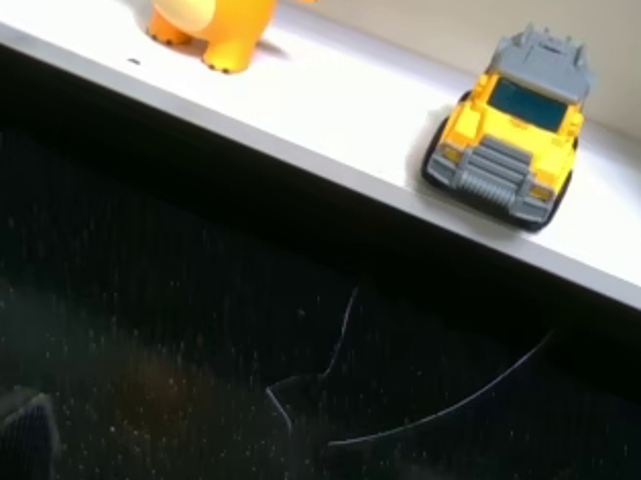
Ignore everything else; how wide is the toy truck? Around 2.1 inches across.
